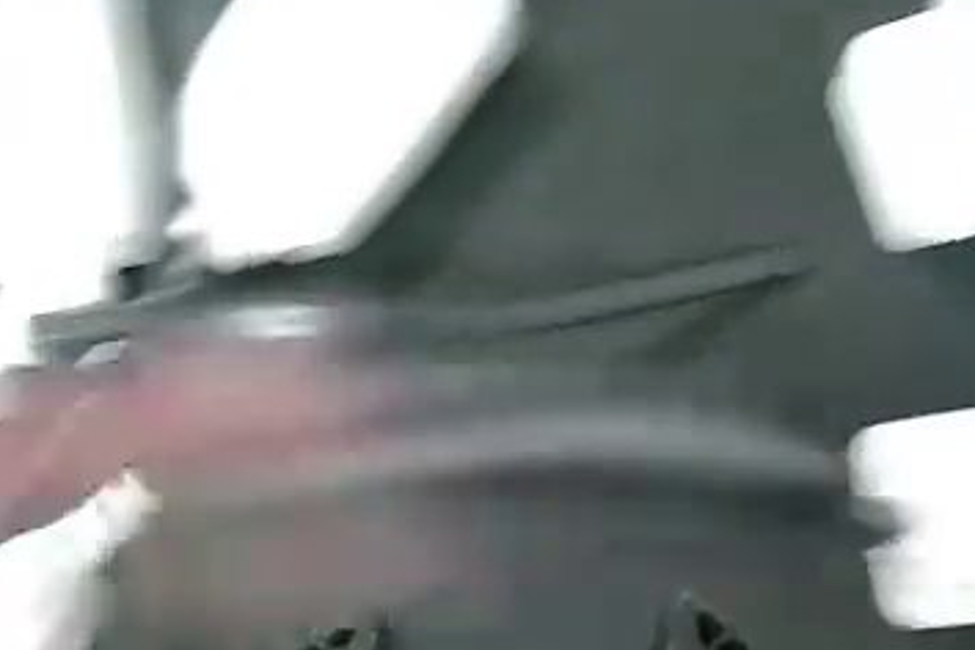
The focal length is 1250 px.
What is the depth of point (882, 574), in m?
0.187
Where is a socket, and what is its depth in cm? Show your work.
Position in the image: (337, 59)
Opposite edges: (222, 15), (424, 172)
Span in pixels = √((424 - 222)² + (172 - 15)²) = 256 px
Actual span ≈ 3.7 cm
Depth = focal length · actual span / span in pixels = 1250 · 3.7 / 256 = 18.1 cm
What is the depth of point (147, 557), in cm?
20.3
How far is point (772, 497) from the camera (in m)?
0.190
